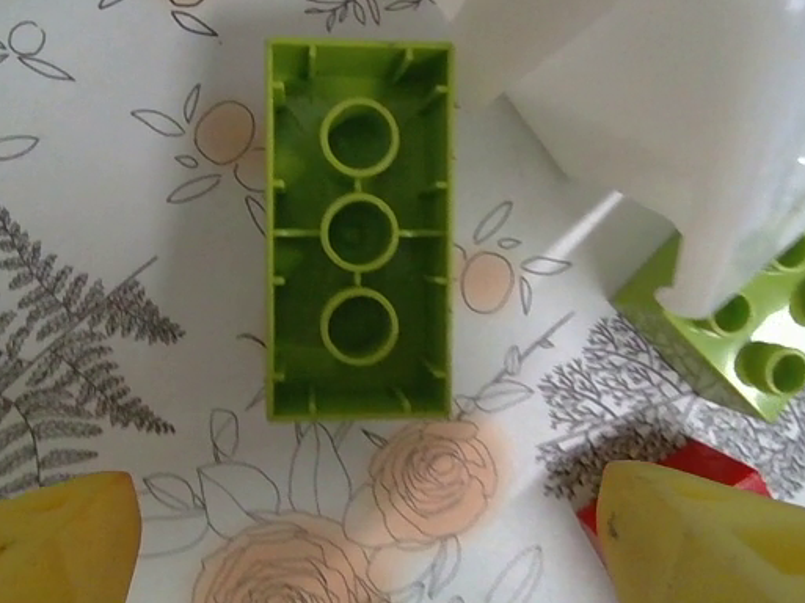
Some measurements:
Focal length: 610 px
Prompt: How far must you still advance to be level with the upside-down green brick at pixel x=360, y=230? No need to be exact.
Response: 4 centimeters

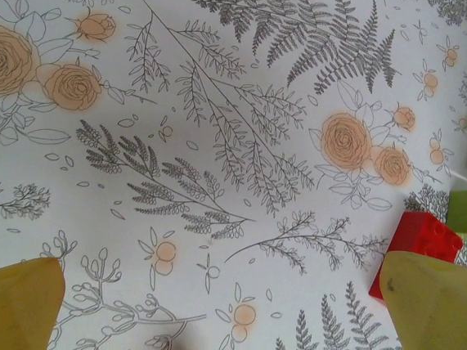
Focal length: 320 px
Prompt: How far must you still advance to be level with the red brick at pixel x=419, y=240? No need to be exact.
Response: 9 centimeters

